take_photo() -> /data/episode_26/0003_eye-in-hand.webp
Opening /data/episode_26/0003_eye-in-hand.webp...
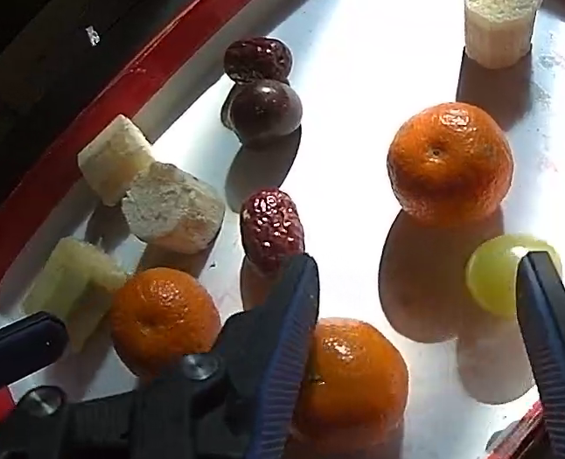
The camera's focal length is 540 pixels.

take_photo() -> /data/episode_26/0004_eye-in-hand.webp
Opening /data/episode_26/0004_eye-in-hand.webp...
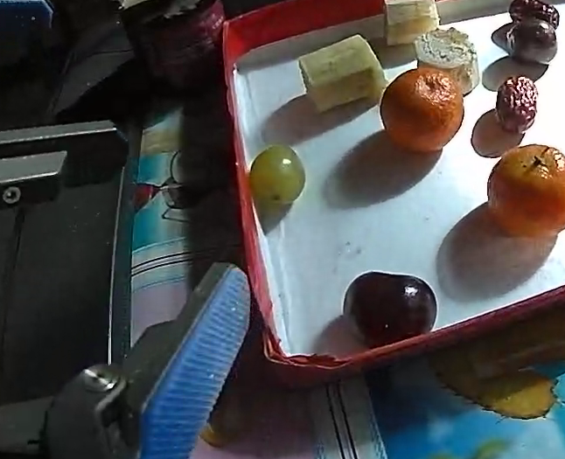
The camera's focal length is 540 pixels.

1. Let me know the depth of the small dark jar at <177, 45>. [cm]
26.8 cm
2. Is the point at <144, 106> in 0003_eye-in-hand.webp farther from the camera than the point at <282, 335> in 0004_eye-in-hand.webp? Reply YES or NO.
YES
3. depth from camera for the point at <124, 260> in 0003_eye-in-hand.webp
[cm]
21.6 cm
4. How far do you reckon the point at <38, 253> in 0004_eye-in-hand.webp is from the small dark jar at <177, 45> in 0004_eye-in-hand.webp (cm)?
12.8 cm
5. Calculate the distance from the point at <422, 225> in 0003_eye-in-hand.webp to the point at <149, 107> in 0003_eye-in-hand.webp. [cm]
13.8 cm
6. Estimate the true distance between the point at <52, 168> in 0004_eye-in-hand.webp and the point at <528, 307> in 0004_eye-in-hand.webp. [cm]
14.1 cm
